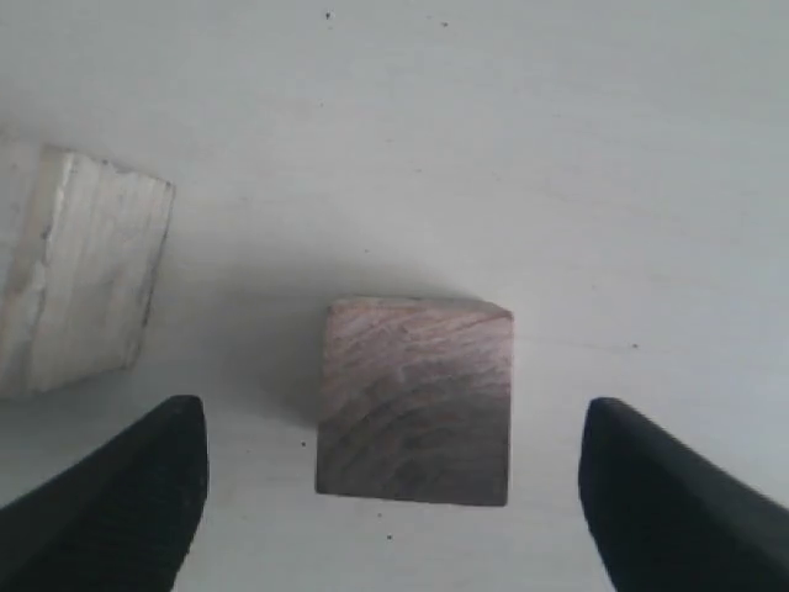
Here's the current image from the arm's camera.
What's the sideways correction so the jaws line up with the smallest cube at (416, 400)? right 0.003 m
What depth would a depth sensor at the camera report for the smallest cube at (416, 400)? 0.117 m
